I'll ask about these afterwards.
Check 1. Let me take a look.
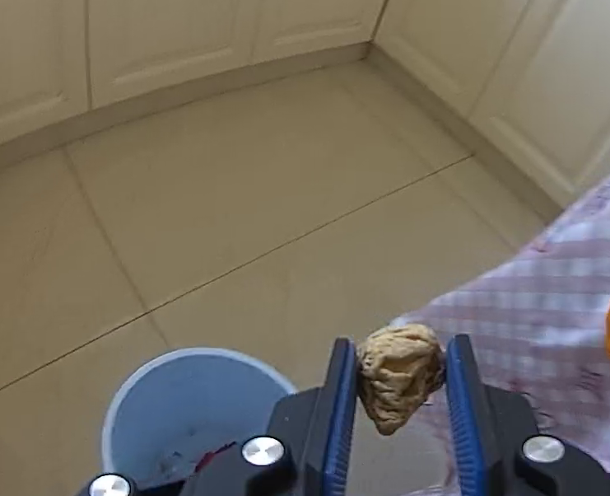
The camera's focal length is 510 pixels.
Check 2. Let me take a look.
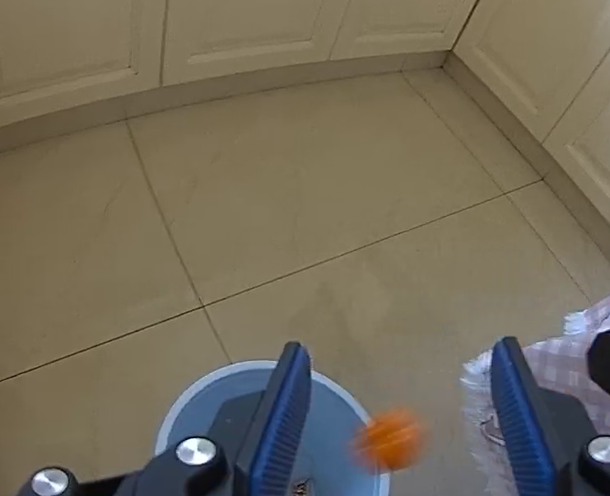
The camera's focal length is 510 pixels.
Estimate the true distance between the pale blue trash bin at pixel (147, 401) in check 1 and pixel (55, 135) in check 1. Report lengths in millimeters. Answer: About 720 millimetres, straight-line.
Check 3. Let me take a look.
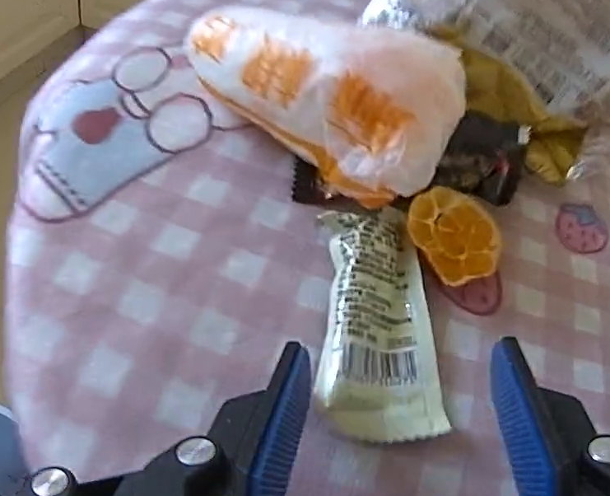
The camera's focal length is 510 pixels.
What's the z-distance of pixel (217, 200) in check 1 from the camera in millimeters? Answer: Looks like 1061 millimetres.
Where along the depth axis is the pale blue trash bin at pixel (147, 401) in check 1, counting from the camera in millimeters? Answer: Somewhere near 574 millimetres.
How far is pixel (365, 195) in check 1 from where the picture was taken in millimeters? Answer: 1150 millimetres.
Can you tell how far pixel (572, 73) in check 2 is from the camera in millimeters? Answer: Around 1055 millimetres.
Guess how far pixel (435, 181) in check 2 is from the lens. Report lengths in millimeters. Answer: Close to 1149 millimetres.
